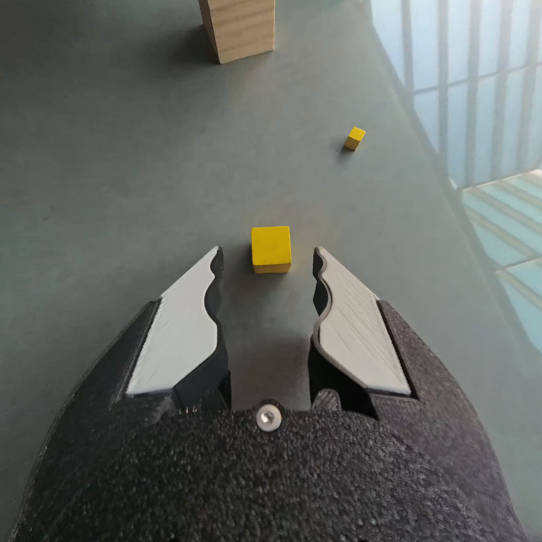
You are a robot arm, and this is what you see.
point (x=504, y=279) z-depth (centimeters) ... 16
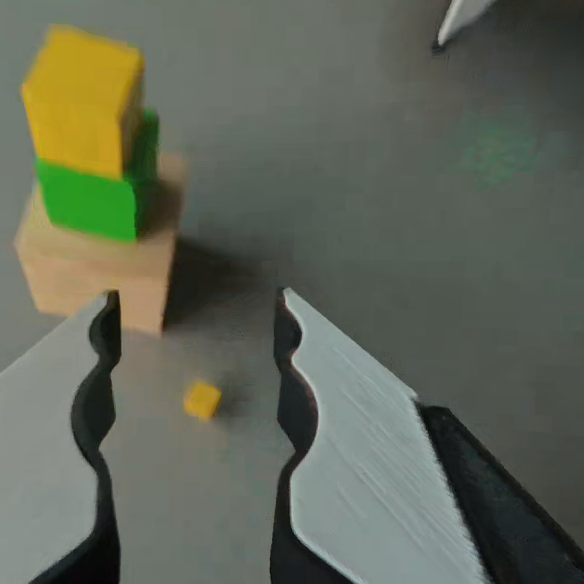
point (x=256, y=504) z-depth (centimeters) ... 20
